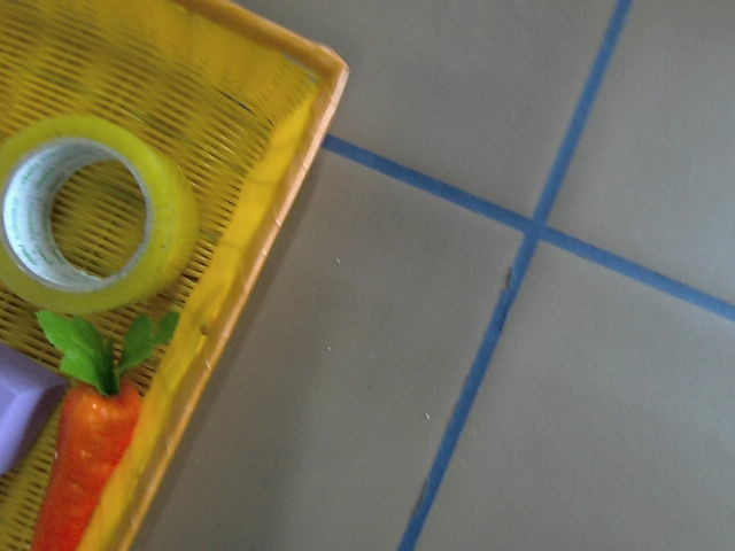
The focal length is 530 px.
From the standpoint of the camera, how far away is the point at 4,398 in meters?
0.275

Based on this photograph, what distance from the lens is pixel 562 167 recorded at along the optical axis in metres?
0.352

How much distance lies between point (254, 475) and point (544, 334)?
210 millimetres

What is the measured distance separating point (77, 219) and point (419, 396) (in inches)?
9.68

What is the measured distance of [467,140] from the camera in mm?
351

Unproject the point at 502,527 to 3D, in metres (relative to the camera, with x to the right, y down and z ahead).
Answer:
(0.088, 0.167, 0.348)

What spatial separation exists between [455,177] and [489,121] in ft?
0.144

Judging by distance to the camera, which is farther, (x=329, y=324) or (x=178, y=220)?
(x=329, y=324)

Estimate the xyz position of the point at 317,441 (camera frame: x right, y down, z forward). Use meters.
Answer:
(-0.033, 0.109, 0.344)

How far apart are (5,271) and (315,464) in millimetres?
213

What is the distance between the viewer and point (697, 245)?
35.5 centimetres

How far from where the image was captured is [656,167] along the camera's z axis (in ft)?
1.163

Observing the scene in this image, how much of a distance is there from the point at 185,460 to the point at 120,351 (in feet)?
0.266

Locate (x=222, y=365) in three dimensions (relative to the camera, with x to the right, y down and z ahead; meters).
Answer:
(-0.094, 0.059, 0.342)

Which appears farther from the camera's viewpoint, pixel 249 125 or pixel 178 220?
pixel 249 125

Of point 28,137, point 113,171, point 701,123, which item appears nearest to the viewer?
point 28,137

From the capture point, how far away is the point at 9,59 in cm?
33.5

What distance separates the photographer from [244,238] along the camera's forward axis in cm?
29.6

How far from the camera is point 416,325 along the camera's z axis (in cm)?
34.7

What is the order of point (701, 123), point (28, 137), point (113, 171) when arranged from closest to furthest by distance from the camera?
point (28, 137) < point (113, 171) < point (701, 123)

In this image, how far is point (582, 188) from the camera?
0.352m

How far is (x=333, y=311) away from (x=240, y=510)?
0.462 feet
